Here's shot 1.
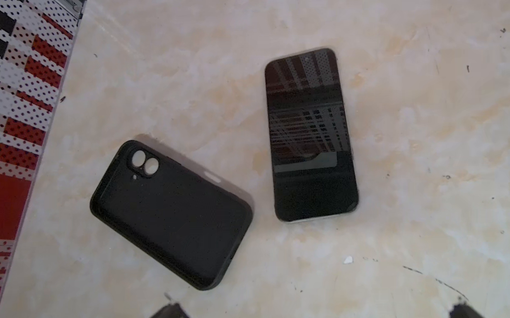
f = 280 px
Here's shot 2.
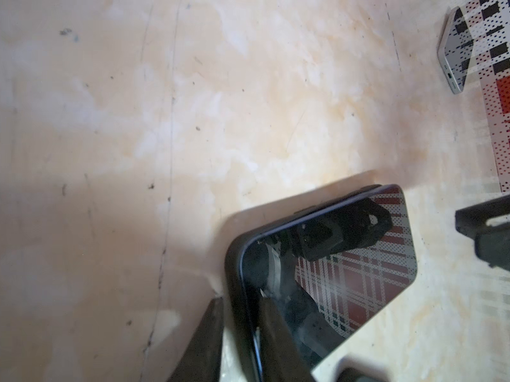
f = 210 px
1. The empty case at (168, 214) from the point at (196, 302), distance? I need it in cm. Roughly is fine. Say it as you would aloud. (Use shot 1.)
eight centimetres
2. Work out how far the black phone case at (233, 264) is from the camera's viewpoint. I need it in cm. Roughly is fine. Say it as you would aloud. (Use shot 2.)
ten centimetres
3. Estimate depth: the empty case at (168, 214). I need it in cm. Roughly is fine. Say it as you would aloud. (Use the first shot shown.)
twenty-seven centimetres
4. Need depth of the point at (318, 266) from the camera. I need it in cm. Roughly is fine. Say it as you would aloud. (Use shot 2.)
twelve centimetres
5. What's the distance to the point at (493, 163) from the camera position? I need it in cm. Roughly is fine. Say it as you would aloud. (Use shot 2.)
forty-three centimetres
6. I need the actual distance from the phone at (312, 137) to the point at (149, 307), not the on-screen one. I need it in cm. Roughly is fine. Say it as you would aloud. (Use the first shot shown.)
nineteen centimetres
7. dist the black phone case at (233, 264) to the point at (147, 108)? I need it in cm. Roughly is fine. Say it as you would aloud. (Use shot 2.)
seven centimetres
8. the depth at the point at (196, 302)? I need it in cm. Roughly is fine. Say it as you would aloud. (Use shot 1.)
twenty-four centimetres
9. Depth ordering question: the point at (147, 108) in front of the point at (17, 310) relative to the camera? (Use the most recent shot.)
nope
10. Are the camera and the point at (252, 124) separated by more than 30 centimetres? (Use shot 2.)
nope
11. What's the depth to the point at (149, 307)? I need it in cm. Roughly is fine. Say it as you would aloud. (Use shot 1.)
twenty-six centimetres
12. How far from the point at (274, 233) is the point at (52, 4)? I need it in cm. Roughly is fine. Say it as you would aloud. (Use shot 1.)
forty-five centimetres
